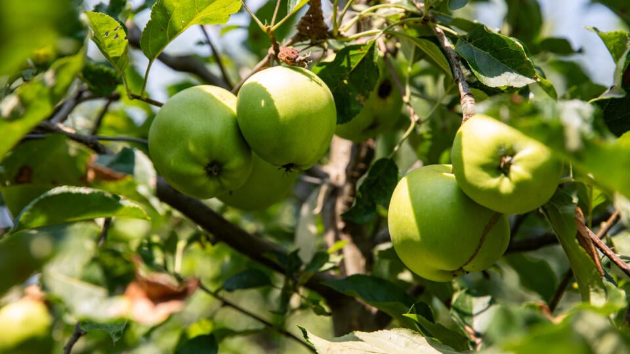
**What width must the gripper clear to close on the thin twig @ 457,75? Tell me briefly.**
About 0.007 metres.

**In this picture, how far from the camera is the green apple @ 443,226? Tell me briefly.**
It's roughly 0.466 metres from the lens.

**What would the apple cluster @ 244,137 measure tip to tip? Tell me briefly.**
Around 0.118 metres long.

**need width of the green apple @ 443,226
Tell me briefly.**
0.069 metres wide.

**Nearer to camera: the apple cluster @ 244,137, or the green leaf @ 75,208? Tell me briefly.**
the green leaf

